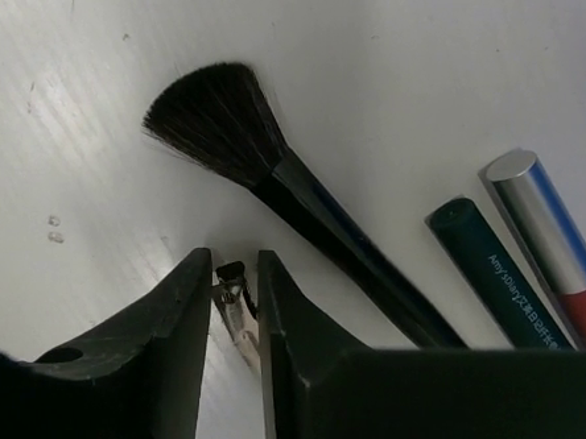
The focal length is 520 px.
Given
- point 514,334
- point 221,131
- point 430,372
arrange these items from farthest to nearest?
point 514,334 → point 221,131 → point 430,372

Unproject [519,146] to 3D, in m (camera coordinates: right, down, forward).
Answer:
(0.060, -0.019, 0.140)

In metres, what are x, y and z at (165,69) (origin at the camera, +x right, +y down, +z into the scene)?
(-0.033, -0.039, 0.129)

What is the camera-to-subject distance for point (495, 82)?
133 millimetres

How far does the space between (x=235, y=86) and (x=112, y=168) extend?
4.2 centimetres

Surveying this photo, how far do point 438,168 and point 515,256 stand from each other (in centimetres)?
3.6

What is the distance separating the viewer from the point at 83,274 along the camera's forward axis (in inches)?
5.92

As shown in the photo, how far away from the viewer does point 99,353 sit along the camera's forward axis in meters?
0.07

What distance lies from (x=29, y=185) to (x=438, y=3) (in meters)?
0.12

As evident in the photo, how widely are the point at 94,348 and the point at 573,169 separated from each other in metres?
0.13

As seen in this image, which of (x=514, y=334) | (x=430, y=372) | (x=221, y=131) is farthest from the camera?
(x=514, y=334)

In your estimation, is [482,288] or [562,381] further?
[482,288]

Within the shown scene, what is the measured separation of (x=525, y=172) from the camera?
5.27 inches

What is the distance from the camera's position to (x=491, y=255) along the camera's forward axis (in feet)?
0.46

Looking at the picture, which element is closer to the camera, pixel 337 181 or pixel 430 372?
pixel 430 372

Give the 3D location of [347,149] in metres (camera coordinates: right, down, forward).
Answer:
(0.014, -0.019, 0.139)

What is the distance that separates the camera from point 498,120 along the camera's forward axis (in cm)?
13.7

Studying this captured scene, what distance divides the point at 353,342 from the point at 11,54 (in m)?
0.11

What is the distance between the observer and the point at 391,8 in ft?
0.41

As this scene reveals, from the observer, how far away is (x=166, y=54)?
12.7 cm

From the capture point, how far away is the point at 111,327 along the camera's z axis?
87 mm

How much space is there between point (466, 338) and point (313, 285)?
50mm
